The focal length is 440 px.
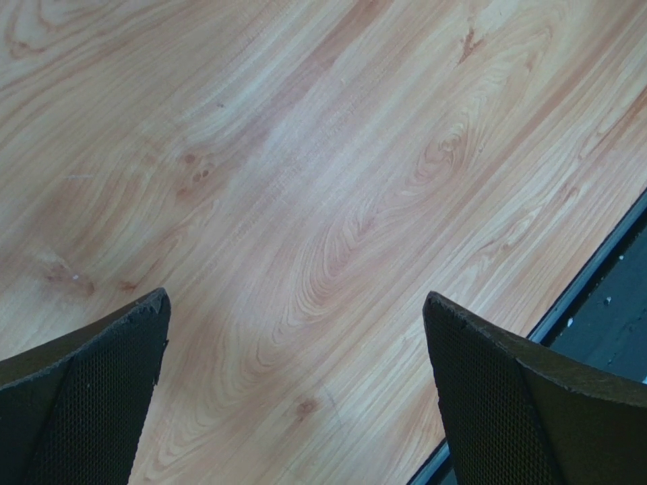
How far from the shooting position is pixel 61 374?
0.257ft

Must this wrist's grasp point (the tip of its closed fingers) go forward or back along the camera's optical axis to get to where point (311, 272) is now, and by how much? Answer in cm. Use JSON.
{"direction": "forward", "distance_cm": 12.8}

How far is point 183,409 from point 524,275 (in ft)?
0.871

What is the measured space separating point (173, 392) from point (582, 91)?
0.357 meters

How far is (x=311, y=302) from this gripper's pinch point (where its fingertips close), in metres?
0.133

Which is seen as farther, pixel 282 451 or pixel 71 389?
pixel 282 451

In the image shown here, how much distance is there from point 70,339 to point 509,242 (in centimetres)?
31.0

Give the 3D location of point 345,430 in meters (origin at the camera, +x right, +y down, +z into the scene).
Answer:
(0.015, 0.133, 0.308)

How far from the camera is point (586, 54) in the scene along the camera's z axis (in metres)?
0.331

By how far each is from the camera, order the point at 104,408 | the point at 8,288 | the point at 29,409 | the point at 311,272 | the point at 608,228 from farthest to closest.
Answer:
the point at 608,228, the point at 311,272, the point at 8,288, the point at 104,408, the point at 29,409

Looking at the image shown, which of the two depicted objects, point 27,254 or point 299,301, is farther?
point 299,301

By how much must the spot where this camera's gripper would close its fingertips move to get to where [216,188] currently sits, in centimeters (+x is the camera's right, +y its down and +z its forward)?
(-5.1, -5.1, 9.7)

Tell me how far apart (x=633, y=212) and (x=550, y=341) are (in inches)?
5.10

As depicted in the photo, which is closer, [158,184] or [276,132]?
[158,184]

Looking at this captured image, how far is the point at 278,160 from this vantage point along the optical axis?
0.257 meters

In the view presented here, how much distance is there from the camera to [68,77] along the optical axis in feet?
0.684

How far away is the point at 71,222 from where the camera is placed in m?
0.220

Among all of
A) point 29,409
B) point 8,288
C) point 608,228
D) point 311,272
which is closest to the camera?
point 29,409

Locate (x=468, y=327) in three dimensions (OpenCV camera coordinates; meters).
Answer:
(0.036, 0.021, 0.112)

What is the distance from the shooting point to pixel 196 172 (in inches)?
9.45

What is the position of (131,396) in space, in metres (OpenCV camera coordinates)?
(-0.051, 0.041, 0.112)

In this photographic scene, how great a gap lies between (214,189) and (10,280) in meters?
0.115

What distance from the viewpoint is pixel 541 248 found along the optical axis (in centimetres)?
34.8

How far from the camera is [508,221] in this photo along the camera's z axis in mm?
331

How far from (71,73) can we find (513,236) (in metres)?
0.306

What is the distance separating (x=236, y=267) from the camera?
25.8 cm

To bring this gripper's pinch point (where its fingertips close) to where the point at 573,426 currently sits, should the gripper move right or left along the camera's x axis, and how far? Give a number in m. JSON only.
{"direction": "right", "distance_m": 0.049}
